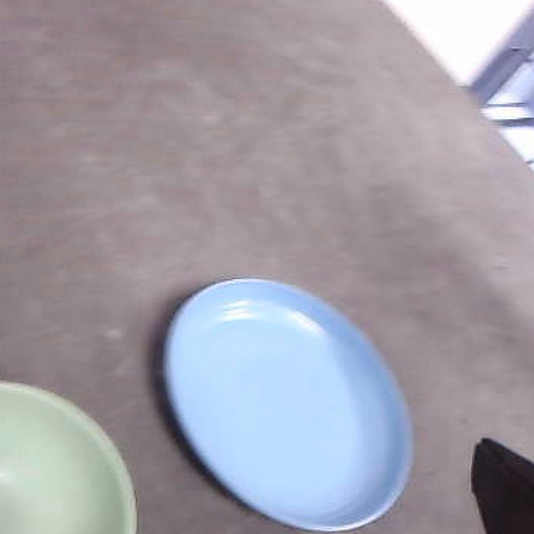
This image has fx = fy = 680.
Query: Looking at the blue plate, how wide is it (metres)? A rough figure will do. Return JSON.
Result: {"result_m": 0.20}
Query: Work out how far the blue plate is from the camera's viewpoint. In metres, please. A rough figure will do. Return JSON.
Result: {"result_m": 0.51}
